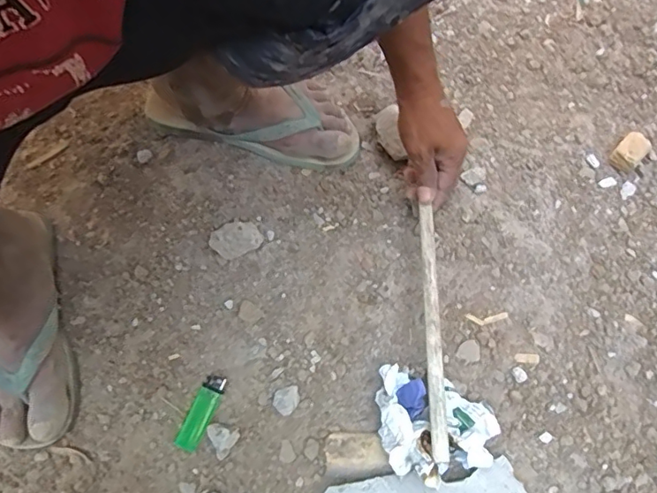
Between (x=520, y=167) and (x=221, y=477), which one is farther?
(x=520, y=167)

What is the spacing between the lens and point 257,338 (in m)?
0.590

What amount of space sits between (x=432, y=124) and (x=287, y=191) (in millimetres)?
205

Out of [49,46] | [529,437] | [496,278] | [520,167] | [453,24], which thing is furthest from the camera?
[453,24]

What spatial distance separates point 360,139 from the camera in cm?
69.0

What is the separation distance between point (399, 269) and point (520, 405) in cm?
21.0

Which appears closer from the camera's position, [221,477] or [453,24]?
[221,477]

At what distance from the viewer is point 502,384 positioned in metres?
0.554

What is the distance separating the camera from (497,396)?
54.9 centimetres

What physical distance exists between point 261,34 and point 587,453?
1.694 ft

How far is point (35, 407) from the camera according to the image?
0.555m

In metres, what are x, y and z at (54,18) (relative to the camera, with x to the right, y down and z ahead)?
(-0.141, -0.119, 0.300)

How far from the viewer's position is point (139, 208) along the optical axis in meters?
0.668

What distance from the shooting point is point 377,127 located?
0.677m

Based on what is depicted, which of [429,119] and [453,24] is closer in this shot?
[429,119]

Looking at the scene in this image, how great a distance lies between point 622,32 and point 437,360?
2.038 ft

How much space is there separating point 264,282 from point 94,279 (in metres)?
0.196

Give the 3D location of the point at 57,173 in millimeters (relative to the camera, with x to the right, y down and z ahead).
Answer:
(-336, -90, 711)

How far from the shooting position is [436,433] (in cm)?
46.4

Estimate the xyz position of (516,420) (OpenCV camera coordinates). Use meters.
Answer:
(0.211, 0.195, 0.539)

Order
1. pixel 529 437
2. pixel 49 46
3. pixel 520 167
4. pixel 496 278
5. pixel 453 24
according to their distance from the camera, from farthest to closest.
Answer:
pixel 453 24 > pixel 520 167 > pixel 496 278 > pixel 529 437 > pixel 49 46

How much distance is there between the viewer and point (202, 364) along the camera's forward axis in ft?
1.924

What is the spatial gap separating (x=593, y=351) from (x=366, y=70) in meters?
0.486
